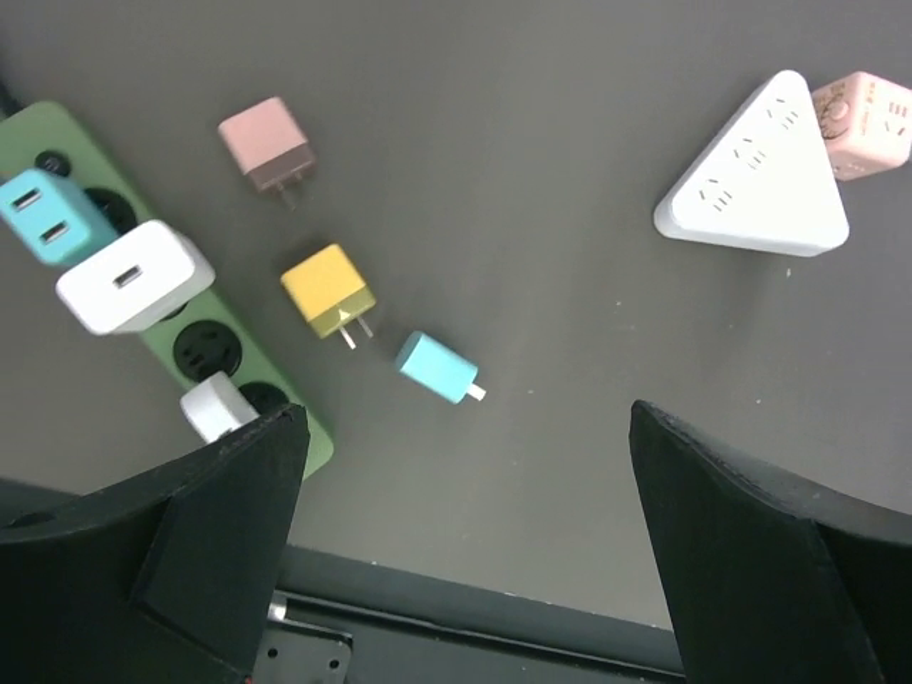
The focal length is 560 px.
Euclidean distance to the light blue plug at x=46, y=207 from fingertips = 23.1 cm
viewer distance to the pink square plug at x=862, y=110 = 39.0 cm
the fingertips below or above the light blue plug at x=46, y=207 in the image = below
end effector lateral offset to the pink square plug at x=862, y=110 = right by 27.9 cm
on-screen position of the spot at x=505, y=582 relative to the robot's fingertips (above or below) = below
